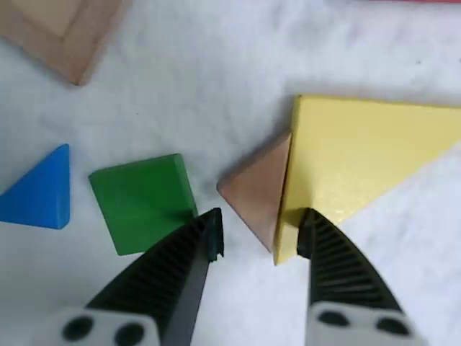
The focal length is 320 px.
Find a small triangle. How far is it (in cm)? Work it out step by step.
Location: (258, 195)
Edges: (220, 180), (282, 190)
Size in pixels = √((282 - 220)² + (190 - 180)²) = 63 px
Actual size ≈ 2.4 cm
Depth = focal length × actual size / size in pixels = 320 × 2.4 / 63 = 12.2 cm
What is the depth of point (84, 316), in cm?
7.5
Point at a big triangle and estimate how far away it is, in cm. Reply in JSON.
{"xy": [367, 151], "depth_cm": 11.5}
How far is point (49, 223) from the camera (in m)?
0.13
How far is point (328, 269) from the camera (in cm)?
9.2
